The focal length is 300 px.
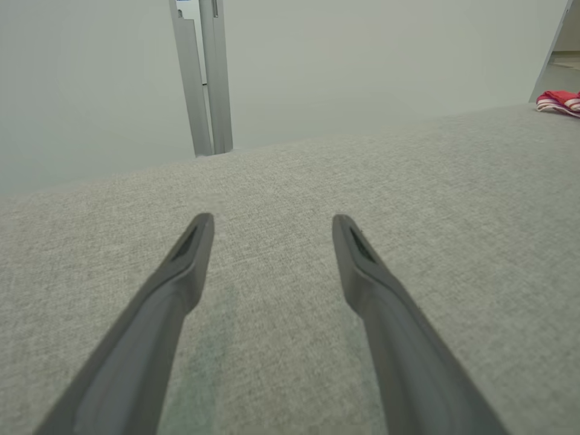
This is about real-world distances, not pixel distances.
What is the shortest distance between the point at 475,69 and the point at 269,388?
36.25 inches

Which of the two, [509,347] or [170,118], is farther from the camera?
[170,118]

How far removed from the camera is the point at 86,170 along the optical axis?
468 mm

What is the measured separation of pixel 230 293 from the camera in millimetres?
119

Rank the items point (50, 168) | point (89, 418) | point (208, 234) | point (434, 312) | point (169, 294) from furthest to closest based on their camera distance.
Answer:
point (50, 168), point (434, 312), point (208, 234), point (169, 294), point (89, 418)

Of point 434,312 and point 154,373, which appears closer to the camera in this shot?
point 154,373

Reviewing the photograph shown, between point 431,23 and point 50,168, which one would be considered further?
point 431,23

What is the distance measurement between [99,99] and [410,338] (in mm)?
525

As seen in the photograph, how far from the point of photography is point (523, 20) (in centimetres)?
73.8

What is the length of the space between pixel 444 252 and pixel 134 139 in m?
0.498

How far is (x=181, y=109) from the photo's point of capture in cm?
48.8

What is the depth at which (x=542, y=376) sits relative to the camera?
99 millimetres

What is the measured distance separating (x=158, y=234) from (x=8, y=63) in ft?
1.420

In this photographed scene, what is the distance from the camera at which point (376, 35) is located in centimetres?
58.0

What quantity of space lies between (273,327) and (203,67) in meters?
0.488

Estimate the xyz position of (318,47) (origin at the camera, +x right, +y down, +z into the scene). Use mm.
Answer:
(54, -318, 541)

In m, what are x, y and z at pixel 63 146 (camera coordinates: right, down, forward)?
(-0.363, -0.114, 0.432)

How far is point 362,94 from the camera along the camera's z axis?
64.2cm

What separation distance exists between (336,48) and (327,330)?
23.02 inches

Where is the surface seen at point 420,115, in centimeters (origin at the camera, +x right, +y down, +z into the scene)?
(32.6, -25.7, 75.1)

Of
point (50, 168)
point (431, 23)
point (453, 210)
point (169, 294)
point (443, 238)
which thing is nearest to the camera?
point (169, 294)

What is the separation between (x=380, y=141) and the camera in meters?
0.273

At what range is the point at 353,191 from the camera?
189 mm
